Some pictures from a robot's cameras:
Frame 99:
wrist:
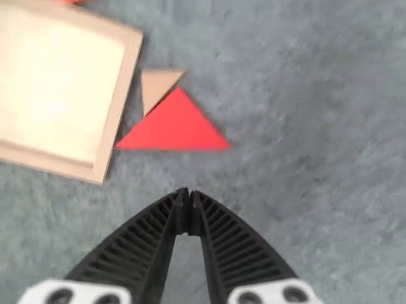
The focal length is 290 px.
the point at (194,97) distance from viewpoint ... 24 cm
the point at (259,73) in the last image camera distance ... 25 cm
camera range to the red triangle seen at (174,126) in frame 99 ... 24 cm
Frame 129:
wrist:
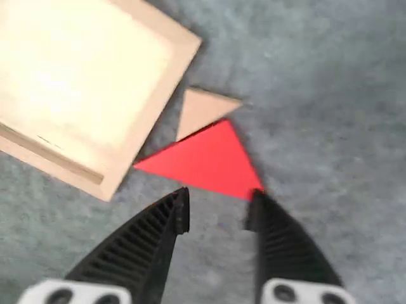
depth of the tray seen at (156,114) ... 17 cm
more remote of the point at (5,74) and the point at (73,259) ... The point at (73,259)
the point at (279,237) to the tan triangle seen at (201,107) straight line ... 10 cm
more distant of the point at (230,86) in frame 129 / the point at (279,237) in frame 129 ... The point at (230,86) in frame 129
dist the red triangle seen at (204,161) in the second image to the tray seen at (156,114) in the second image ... 4 cm
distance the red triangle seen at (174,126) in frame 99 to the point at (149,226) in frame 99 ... 14 cm
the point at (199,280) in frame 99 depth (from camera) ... 26 cm
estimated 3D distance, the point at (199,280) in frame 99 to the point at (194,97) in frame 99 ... 17 cm
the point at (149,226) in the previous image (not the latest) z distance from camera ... 10 cm
